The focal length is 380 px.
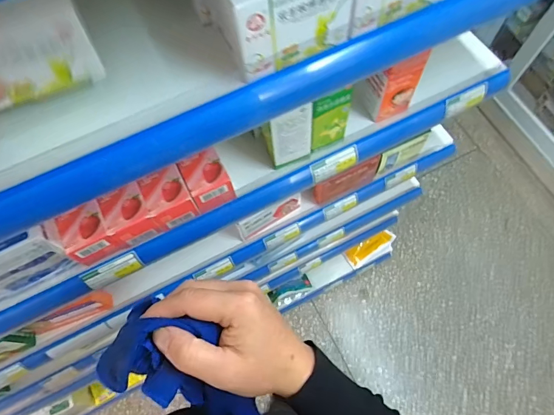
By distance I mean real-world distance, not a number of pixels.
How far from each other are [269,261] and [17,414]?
77.4 cm

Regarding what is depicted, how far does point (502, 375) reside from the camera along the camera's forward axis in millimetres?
1279

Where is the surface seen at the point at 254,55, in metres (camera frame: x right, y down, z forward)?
(-0.018, -0.119, 0.297)

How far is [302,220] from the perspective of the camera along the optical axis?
700 millimetres

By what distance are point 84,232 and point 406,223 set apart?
1249 millimetres

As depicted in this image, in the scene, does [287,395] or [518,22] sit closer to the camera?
[287,395]

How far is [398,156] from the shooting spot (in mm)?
677

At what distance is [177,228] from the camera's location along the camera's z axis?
1.606 ft

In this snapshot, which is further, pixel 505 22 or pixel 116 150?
pixel 505 22

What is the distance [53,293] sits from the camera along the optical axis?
470 mm

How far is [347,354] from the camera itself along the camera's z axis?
131.3cm

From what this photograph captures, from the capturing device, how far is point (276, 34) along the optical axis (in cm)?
28.7

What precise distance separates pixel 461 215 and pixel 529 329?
443 millimetres

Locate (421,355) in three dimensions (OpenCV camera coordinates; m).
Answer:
(0.498, 0.513, 1.304)

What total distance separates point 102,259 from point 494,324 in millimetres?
1326

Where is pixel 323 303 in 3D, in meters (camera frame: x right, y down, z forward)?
(0.167, 0.347, 1.362)

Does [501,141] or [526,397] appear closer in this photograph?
[526,397]

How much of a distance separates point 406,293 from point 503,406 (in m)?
0.465

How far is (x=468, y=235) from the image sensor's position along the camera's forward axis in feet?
4.622

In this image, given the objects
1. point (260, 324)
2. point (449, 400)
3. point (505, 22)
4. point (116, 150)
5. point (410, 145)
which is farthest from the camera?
point (505, 22)

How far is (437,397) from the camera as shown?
4.155ft

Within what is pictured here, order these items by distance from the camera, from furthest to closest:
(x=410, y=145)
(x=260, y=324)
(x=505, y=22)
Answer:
1. (x=505, y=22)
2. (x=410, y=145)
3. (x=260, y=324)

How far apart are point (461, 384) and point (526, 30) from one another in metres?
1.240
